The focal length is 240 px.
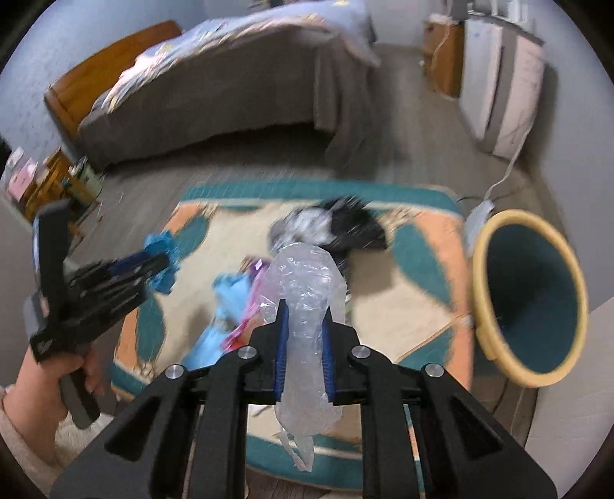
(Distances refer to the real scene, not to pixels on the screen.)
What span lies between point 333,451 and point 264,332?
20.1cm

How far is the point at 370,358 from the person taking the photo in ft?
0.24

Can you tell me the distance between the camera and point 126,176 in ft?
3.69

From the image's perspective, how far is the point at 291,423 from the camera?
4.16 inches

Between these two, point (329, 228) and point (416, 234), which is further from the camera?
point (416, 234)

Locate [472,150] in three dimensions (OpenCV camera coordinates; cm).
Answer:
(69.1, -41.4, 72.0)

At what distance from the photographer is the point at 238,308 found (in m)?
0.27

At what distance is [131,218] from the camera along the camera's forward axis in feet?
2.82

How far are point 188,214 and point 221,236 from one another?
0.333 feet

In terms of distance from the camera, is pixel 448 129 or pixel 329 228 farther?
pixel 448 129

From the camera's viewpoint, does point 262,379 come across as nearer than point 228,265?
Yes

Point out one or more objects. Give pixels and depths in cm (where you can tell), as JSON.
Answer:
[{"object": "clear crumpled plastic wrap", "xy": [307, 307]}, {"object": "black-and-white bag", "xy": [338, 227], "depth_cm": 27.2}, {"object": "blue paper wad", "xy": [167, 279], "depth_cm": 23.1}, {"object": "rug", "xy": [403, 307], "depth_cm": 25.4}]

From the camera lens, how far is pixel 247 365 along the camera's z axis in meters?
0.07

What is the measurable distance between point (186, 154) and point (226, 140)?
228 millimetres

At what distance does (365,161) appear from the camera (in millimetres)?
757

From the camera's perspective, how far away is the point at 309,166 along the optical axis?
78.8 cm

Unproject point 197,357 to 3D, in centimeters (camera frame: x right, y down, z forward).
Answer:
(-12.5, 12.4, 23.8)

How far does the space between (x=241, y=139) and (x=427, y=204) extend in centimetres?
93.6
